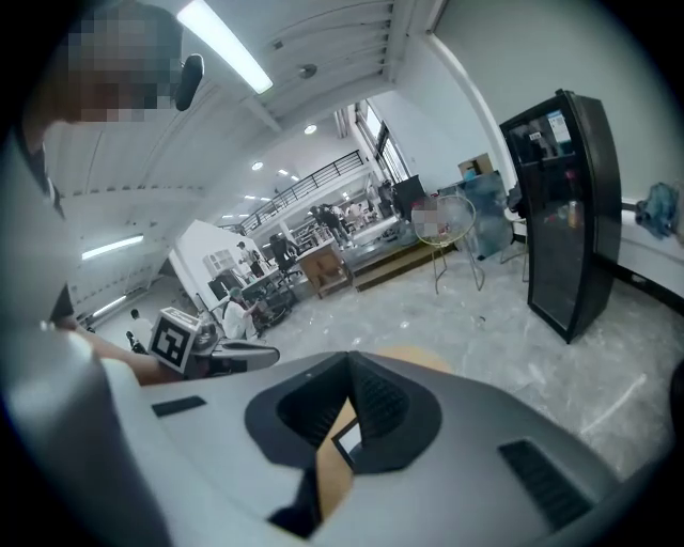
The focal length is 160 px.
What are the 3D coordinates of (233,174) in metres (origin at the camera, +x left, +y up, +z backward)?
(2.046, 1.730, -2.292)

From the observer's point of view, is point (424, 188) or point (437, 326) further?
point (424, 188)

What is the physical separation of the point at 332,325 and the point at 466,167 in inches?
100.23

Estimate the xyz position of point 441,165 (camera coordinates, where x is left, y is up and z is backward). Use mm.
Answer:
(-1512, 1660, -2039)

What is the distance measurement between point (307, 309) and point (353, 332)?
4.232 feet

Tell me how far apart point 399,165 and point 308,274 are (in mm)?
4426

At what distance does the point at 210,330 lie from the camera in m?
0.20

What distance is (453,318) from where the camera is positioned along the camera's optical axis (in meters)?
1.01

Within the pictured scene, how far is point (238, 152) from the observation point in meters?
2.11

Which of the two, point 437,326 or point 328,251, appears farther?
point 328,251

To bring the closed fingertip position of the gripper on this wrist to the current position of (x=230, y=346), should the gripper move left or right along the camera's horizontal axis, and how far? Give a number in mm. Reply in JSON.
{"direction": "left", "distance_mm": 185}

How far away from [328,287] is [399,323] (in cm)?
154.1

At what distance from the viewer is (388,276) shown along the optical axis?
211.2cm

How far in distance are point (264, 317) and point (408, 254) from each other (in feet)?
9.12

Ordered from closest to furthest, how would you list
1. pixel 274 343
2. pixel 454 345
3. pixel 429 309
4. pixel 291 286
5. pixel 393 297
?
pixel 454 345, pixel 429 309, pixel 393 297, pixel 274 343, pixel 291 286

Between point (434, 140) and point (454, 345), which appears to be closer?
point (454, 345)

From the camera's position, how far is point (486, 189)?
1.16 meters

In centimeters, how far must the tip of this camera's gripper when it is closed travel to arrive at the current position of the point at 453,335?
112.7

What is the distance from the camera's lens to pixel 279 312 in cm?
272.2

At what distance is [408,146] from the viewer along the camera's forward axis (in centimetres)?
268.6

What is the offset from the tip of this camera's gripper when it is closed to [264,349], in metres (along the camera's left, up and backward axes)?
(0.124, -0.075, -0.117)

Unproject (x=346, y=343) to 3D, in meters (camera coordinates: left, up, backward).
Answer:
(-0.005, -0.670, -1.375)

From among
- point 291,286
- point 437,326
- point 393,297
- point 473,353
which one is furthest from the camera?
point 291,286

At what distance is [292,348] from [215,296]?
3.10 m

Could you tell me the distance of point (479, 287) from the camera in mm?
1107

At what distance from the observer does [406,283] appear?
70.73 inches

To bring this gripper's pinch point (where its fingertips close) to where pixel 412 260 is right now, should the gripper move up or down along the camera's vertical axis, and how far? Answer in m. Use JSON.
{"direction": "up", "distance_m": 0.185}
